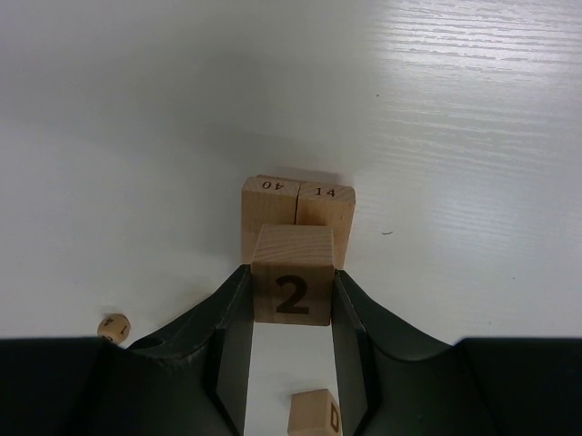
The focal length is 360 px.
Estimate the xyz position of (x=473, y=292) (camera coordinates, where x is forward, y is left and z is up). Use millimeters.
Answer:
(203, -100, -40)

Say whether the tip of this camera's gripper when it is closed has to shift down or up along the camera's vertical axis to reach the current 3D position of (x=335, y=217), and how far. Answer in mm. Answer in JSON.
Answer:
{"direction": "up", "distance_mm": 24}

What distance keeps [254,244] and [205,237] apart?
0.048 meters

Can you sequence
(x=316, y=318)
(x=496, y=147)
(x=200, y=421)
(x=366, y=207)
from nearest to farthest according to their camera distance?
(x=200, y=421) → (x=316, y=318) → (x=496, y=147) → (x=366, y=207)

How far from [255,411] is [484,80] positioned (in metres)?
0.280

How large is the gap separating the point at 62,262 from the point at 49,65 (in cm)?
12.4

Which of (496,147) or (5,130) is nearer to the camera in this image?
(496,147)

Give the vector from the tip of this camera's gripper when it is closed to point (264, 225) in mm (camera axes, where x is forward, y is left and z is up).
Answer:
(5, 12, 20)

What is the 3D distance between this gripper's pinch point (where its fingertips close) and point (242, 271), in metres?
0.025

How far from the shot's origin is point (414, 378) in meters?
0.047

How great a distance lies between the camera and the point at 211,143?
0.175 m

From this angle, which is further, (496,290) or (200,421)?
(496,290)

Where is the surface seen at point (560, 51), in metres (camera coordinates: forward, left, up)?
(0.139, -0.103, 0.067)

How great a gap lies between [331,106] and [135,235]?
0.136 meters

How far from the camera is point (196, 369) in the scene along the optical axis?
6.0cm

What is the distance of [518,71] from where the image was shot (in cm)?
14.4

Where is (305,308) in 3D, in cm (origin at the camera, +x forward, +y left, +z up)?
(13.7, -0.3, -3.3)

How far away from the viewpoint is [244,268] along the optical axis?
0.446ft

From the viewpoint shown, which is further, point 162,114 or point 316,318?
point 162,114

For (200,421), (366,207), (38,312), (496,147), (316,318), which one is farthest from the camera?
(38,312)

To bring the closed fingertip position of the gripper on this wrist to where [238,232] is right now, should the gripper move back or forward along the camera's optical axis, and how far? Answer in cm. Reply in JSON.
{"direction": "forward", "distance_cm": 5.1}

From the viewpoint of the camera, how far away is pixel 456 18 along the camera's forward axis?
0.137 meters

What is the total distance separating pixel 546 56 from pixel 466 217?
0.076 meters

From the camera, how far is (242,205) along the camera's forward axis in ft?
0.526

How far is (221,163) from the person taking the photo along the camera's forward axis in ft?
0.592

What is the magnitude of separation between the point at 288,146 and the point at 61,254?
166mm

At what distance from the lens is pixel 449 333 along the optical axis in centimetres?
22.1
